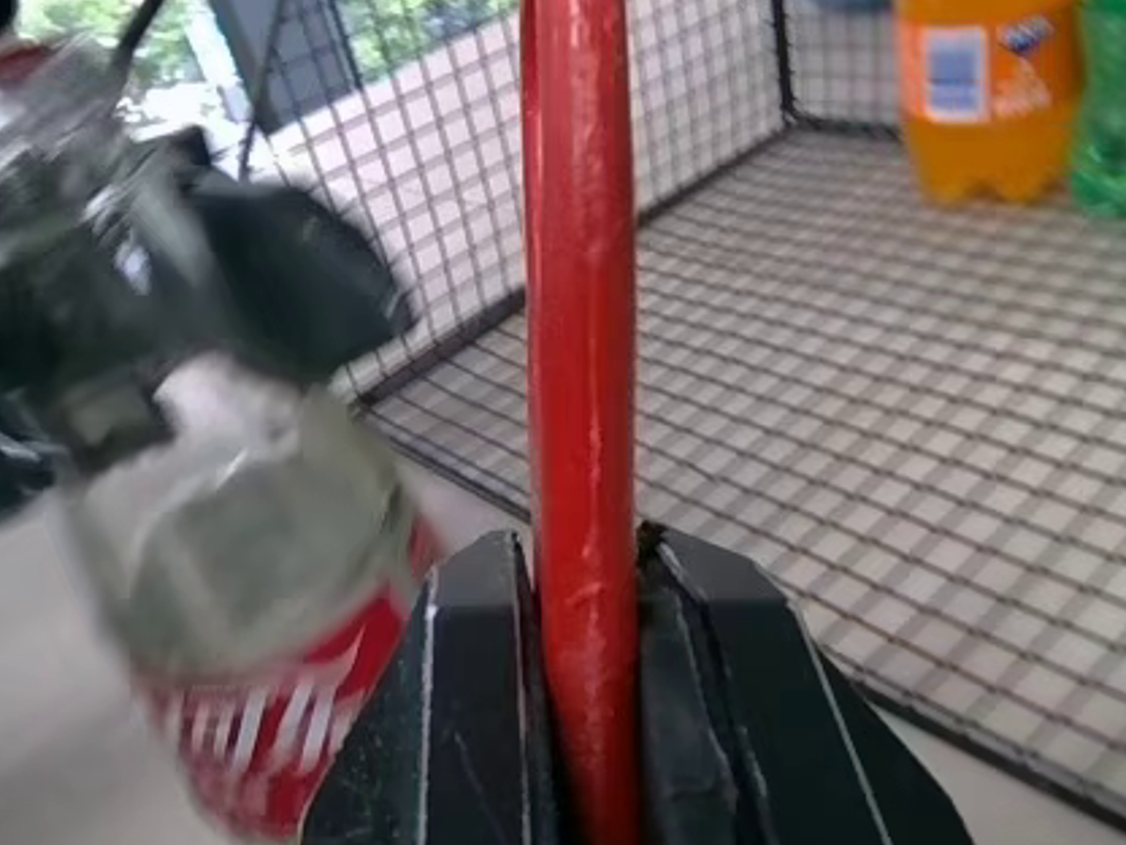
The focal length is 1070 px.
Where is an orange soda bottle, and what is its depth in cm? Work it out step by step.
Position in the image: (992, 63)
Edges: (897, 10), (1075, 10)
Size in pixels = 1075 − 897 = 178 px
True size ≈ 5.3 cm
Distance from the camera = focal length × true size ÷ size in pixels = 1070 × 5.3 ÷ 178 = 31.9 cm
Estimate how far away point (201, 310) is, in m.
0.129
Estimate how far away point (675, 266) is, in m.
0.403
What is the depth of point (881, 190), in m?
0.402
